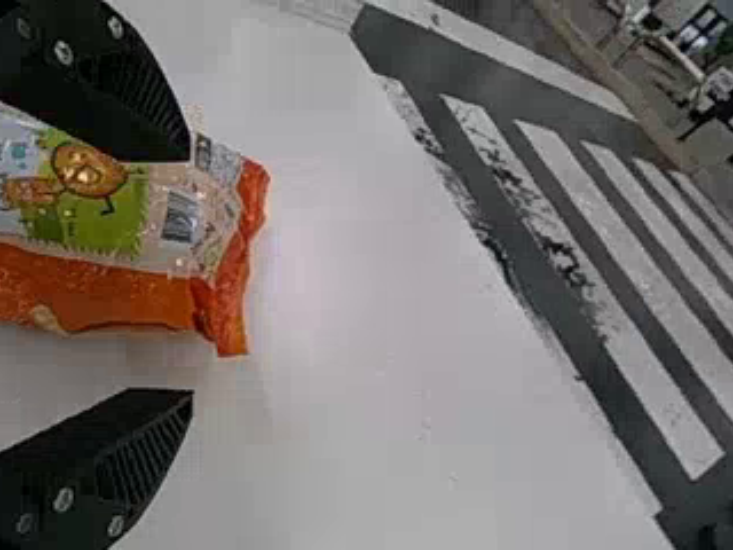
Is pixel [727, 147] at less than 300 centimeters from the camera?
Nope
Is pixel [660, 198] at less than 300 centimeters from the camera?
Nope
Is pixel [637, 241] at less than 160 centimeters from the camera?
Nope
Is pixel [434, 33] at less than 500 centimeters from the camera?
Yep
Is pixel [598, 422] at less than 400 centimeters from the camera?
Yep
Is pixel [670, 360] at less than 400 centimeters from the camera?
Yep
